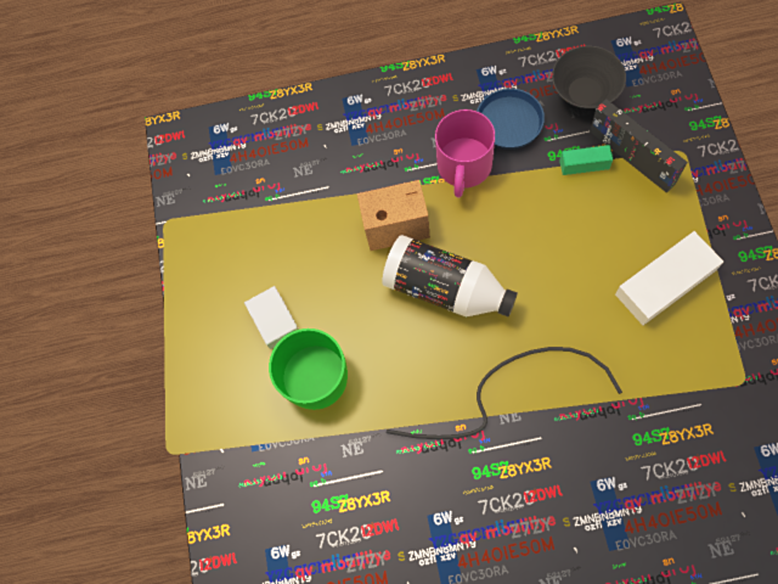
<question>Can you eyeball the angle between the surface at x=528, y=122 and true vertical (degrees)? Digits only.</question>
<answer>90</answer>
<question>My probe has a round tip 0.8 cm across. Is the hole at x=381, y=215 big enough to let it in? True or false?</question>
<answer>True.</answer>
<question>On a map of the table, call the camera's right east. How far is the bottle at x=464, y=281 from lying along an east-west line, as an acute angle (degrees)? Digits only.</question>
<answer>23</answer>
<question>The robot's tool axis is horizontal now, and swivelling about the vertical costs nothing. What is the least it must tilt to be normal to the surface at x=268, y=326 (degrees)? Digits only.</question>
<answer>90</answer>
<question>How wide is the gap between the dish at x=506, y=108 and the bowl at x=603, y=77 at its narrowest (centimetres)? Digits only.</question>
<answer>2.7</answer>
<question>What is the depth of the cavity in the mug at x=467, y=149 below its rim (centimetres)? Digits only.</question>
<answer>6.4</answer>
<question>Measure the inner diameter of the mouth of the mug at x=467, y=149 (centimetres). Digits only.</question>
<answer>6.8</answer>
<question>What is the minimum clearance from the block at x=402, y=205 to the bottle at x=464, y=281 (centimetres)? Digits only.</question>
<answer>0.6</answer>
